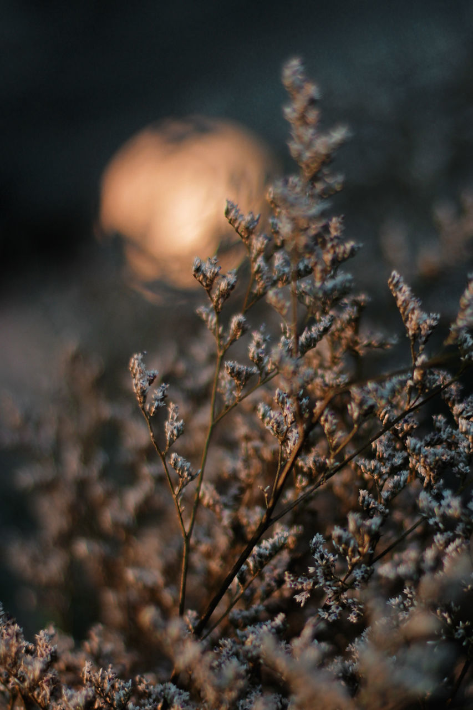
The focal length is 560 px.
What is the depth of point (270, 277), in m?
0.210
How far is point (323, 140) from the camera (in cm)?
18.1
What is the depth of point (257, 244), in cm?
21.1
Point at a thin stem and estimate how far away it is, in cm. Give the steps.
Pixel: (200, 477)
Edges: (179, 613), (217, 315)
Size in the image = √((217 − 179)² + (613 − 315)²) = 300 px
Physical size ≈ 11.0 cm
Distance = focal length × physical size ÷ size in the image = 560 × 11.0 ÷ 300 = 20.5 cm
